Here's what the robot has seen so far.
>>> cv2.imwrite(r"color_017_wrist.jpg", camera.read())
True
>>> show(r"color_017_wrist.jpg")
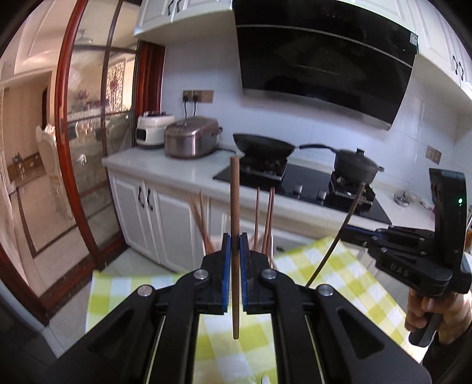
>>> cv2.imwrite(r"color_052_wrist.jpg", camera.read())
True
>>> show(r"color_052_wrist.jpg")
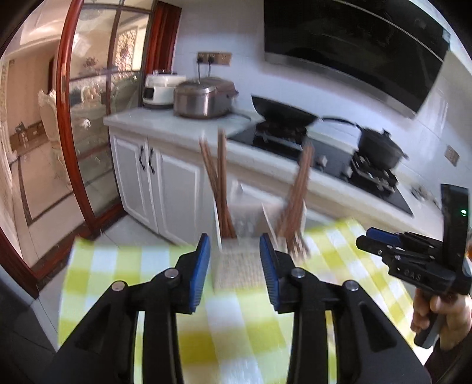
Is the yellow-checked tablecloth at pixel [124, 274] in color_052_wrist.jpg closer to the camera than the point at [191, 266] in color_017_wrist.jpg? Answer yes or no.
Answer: Yes
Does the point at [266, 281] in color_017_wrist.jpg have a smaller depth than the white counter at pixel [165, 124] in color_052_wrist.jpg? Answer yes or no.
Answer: Yes
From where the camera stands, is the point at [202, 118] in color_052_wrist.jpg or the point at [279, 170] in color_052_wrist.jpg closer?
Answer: The point at [279, 170] in color_052_wrist.jpg
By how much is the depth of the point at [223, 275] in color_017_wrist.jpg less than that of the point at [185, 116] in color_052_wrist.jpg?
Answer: 29.0 inches
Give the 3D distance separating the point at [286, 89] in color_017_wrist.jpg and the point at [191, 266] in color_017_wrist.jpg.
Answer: 45.1 inches
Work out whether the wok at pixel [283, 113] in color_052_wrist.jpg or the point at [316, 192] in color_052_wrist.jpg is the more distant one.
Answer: The wok at pixel [283, 113] in color_052_wrist.jpg
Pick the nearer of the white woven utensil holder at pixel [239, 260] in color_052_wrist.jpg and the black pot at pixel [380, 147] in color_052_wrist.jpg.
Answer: The white woven utensil holder
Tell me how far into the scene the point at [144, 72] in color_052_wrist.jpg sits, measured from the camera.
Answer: 39.0 inches
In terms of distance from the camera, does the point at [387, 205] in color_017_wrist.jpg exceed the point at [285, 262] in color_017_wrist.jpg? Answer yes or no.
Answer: Yes
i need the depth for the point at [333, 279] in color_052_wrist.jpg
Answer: 13.0 inches
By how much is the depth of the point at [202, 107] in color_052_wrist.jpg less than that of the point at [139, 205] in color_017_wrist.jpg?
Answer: 5.9 inches
